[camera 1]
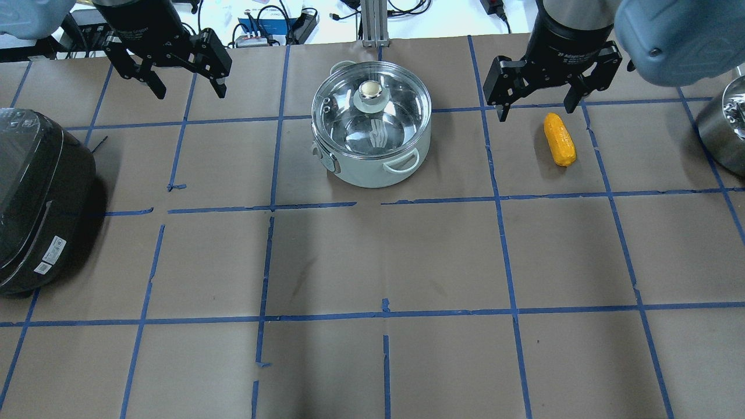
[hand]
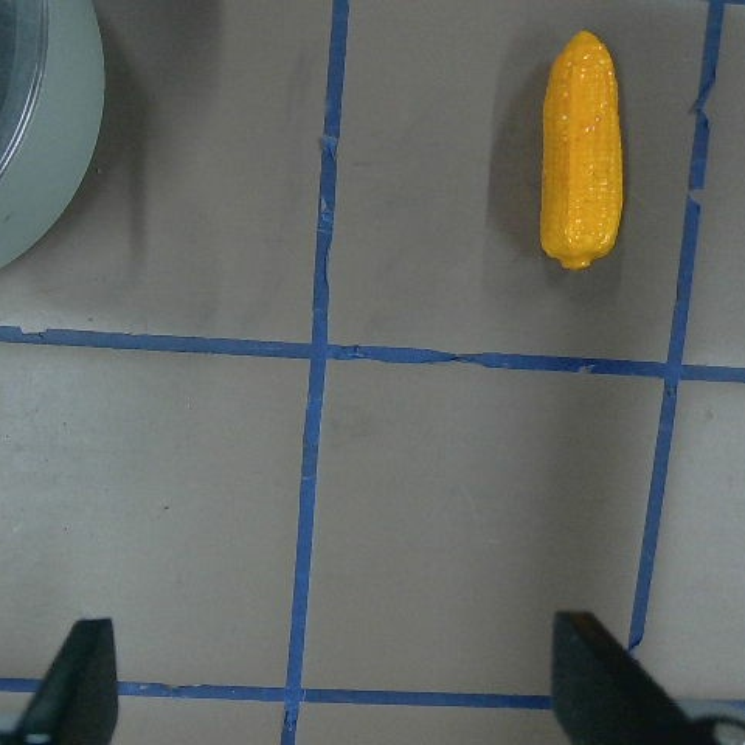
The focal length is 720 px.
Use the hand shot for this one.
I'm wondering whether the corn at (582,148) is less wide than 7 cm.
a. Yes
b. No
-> a.
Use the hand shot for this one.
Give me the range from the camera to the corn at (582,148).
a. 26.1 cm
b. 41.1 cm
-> b.
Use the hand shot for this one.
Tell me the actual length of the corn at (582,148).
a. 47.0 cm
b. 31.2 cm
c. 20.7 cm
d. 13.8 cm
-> d.
